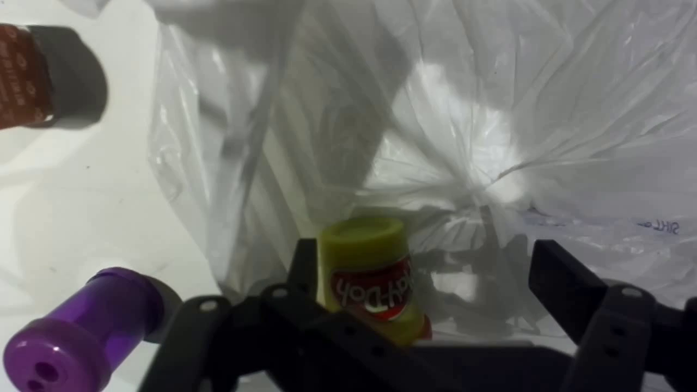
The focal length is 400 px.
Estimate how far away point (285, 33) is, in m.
0.167
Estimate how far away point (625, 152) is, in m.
0.163
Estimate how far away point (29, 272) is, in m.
0.232
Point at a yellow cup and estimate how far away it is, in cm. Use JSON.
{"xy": [364, 248], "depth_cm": 16.0}
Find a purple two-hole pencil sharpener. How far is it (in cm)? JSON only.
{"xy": [73, 344], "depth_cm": 17.5}
